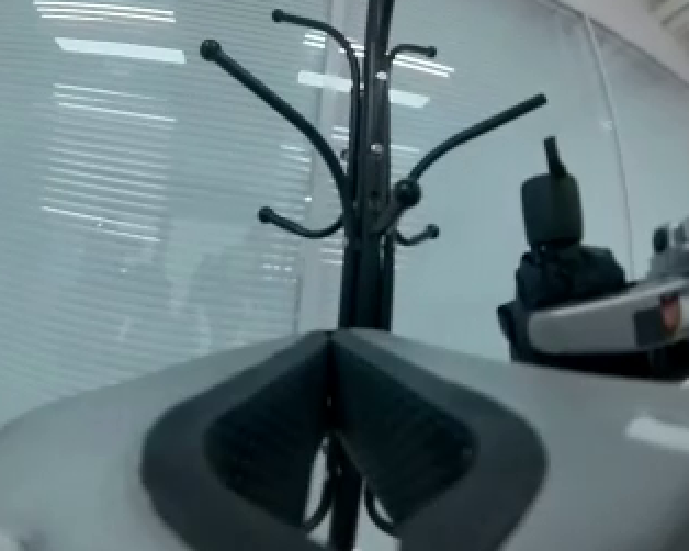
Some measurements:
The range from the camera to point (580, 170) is 1.123 meters.
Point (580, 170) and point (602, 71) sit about 0.676 meters from each other.
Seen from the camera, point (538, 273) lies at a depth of 0.202 meters.
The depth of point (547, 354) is 0.184 meters.
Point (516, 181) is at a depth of 1.001 meters.
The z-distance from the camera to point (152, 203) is 0.656 meters.
